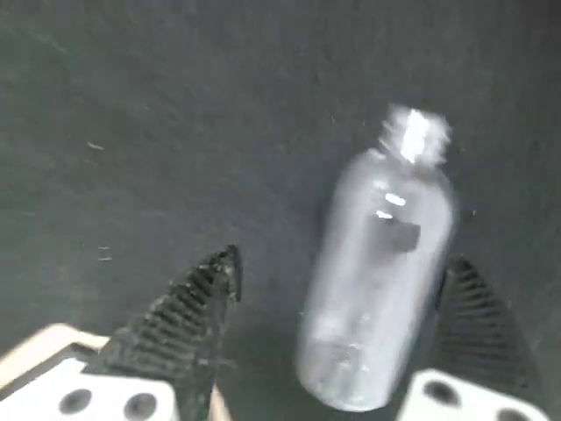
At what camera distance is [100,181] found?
0.157 metres

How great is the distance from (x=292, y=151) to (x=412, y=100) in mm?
50

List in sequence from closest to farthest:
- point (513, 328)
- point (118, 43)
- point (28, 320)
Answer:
point (513, 328) → point (118, 43) → point (28, 320)

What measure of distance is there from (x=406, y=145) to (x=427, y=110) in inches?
0.59

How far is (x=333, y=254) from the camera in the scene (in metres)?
0.173

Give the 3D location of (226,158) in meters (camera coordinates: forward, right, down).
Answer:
(0.157, -0.020, -0.019)

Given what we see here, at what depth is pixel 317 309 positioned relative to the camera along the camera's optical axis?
0.182 meters

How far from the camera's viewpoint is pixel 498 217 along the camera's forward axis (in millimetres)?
172

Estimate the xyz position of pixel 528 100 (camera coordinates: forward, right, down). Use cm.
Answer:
(15.6, 9.9, -4.2)

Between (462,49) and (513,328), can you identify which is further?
(462,49)

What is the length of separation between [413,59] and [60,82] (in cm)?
13.0

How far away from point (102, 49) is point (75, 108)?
0.024m

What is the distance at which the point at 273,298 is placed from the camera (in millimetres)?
179

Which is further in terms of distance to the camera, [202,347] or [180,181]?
[180,181]

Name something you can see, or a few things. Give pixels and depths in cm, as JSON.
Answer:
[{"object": "uncapped bottle", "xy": [378, 280], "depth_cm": 17.5}]

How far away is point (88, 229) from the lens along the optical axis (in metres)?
0.163

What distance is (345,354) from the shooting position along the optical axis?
18.7cm

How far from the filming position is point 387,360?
18.8 centimetres
